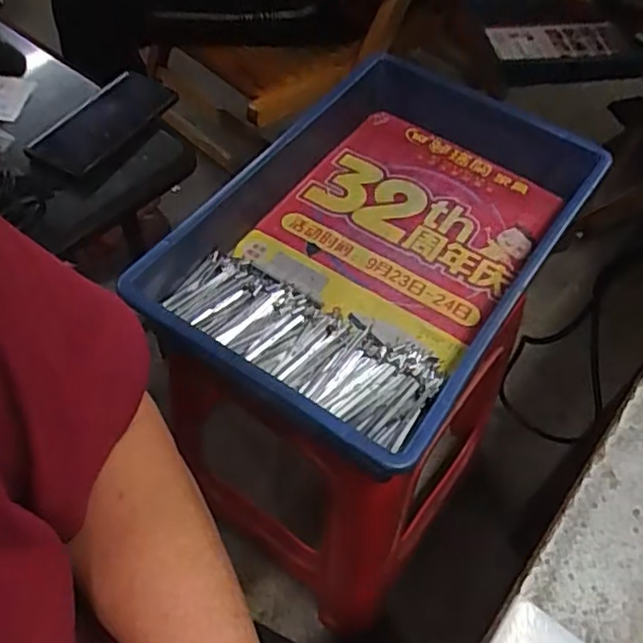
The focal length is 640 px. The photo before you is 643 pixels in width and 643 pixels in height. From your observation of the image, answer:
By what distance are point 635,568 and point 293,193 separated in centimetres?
46.9

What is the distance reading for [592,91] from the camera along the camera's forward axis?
1350 millimetres

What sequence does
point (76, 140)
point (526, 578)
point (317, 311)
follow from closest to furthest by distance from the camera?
point (526, 578) < point (317, 311) < point (76, 140)

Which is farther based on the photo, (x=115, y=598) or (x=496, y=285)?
(x=496, y=285)

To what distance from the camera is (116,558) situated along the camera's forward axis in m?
0.281

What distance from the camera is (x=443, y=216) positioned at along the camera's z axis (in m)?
0.669

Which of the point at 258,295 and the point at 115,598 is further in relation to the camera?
the point at 258,295

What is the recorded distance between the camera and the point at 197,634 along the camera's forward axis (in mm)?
265

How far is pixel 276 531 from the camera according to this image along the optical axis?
2.652 ft

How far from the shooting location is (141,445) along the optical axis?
314 millimetres

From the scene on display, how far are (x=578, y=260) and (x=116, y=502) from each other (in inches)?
41.64

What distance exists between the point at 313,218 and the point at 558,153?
253 millimetres

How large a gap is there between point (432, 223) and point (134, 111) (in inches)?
12.37

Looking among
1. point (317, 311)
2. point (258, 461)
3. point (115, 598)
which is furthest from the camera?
point (258, 461)

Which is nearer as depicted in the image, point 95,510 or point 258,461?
point 95,510

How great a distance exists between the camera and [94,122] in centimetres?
62.3

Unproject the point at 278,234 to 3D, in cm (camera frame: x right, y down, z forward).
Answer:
(-4.4, -8.9, 65.7)

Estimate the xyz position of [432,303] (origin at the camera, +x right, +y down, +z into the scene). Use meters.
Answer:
(0.107, -0.017, 0.619)

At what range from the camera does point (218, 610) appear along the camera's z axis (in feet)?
0.909

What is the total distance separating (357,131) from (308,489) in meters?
0.516

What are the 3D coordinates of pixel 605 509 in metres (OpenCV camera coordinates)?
(0.154, 0.101, 0.347)

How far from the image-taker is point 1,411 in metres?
0.226

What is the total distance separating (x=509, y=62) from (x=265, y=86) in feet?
1.882
